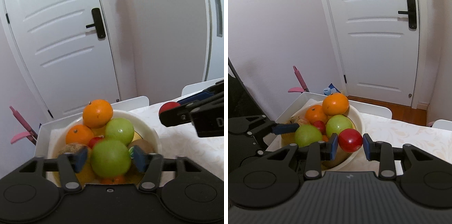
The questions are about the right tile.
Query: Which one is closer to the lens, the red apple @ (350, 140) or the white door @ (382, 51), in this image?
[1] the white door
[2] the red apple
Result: 2
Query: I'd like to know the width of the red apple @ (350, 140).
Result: 1.1 inches
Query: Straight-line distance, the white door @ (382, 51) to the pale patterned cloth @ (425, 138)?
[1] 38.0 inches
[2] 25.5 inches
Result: 1
